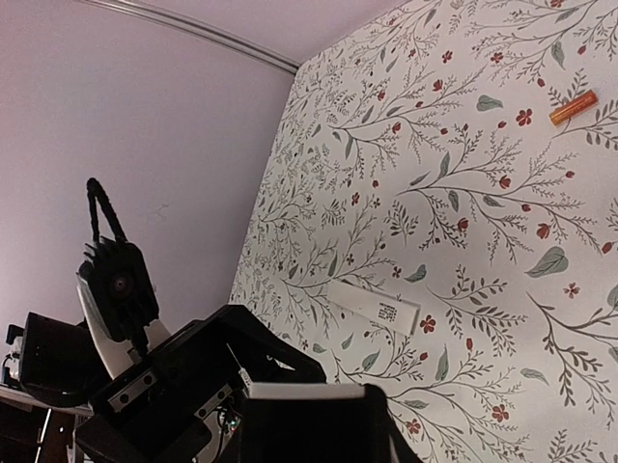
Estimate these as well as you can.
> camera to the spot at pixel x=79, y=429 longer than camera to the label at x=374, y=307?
Nope
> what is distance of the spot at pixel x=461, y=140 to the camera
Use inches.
11.3 in
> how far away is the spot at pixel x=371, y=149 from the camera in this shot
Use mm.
415 mm
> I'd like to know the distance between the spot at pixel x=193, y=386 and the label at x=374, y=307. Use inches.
8.4 in
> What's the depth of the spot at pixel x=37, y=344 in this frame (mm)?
166 mm
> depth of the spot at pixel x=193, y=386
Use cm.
18.5 cm
